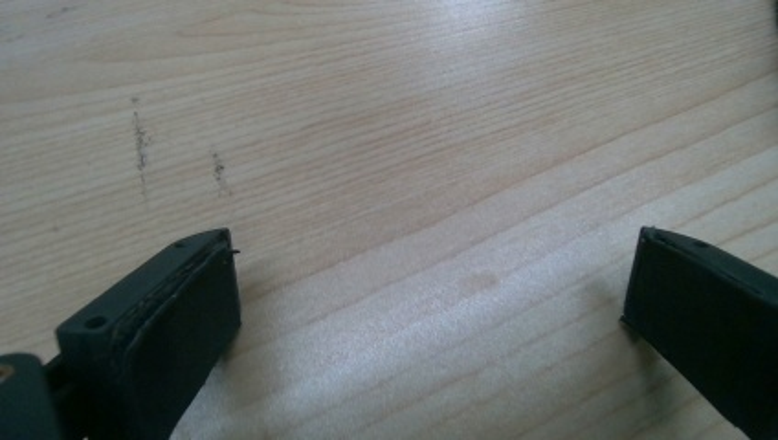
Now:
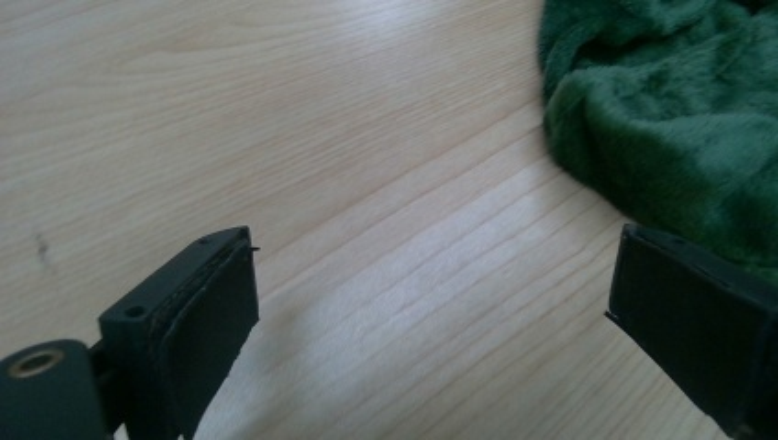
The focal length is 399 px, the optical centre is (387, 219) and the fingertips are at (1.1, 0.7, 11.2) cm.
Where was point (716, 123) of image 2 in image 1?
out of view
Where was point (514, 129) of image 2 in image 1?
[752, 101]
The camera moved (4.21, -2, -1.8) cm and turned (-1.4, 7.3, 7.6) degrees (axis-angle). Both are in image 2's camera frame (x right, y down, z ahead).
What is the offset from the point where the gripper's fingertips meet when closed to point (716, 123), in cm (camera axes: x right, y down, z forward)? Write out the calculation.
In image 1: out of view, so can't triangulate
Depth by eye ≈ 12.2 cm
Right of the camera ≈ 10.2 cm
Down from the camera ≈ -3.0 cm
Offset = (right, down, depth) − fingertips = (10.2, -3.0, 12.2) − (1.1, 0.7, 11.2) = (9.1, -3.7, 1.0) cm
If I closed now, would that point be between the fingertips? no
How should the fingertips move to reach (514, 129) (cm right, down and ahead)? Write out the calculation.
In image 1: (752, 101)
Lens distortion: small
Corrected for the turn = (752, 101) rotated by (1.4, -7.3, -7.6) degrees = (654, 62)
Shift in x = 654 − 514 = 140 px
Pixels from centre = 654 − 387 = 267 px
Depth = (focal length × move right − pixels from centre × move ahead) ÷ shift = (399 × 4.21 − 267 × (-1.8)) ÷ 140 = (1679.79 − (-480.6)) ÷ 140 = 2160.39 ÷ 140 = 15.4 cm
Right of the camera = (x − centre x) × depth ÷ focal length = (514 − 387) × 15.4 ÷ 399 = 4.9 cm
Down from the camera = (y − centre y) × depth ÷ focal length = (129 − 219) × 15.4 ÷ 399 = -3.5 cm
Offset = (right, down, depth) − fingertips = (4.9, -3.5, 15.4) − (1.1, 0.7, 11.2) = (3.8, -4.2, 4.2) cm
If I closed now, would that point be between the fingertips? no
